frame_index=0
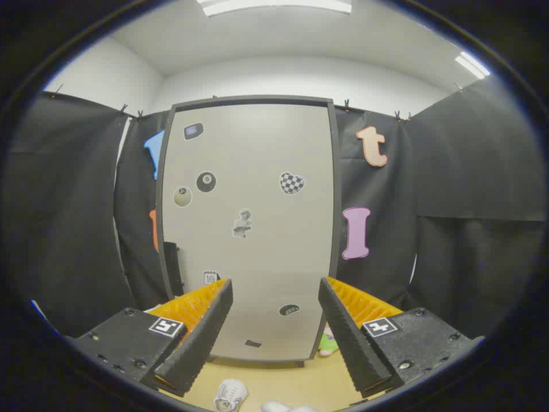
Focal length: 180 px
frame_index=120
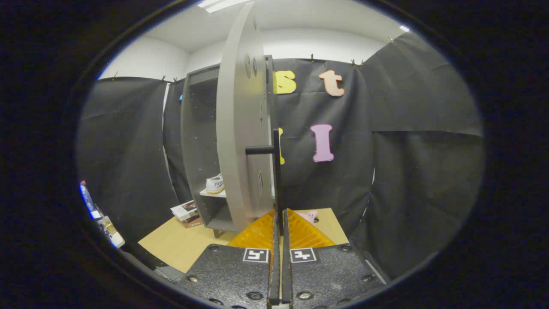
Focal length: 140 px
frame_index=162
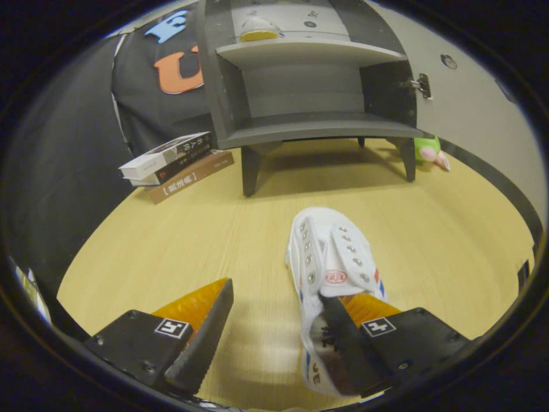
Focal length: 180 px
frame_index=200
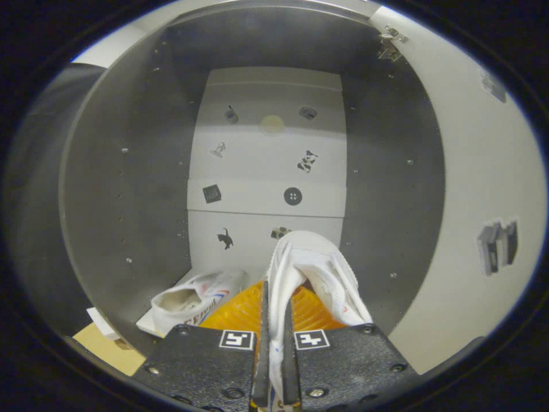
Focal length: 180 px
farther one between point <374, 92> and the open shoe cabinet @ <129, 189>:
Point <374, 92>
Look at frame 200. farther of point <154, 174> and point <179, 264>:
Point <179, 264>
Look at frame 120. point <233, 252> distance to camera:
56 mm
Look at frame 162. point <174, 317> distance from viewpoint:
71 mm
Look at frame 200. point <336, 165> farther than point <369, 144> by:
123 mm
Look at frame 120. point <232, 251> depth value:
57 mm
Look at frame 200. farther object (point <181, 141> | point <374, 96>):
Point <181, 141>
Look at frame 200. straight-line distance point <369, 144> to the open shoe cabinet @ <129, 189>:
432 mm
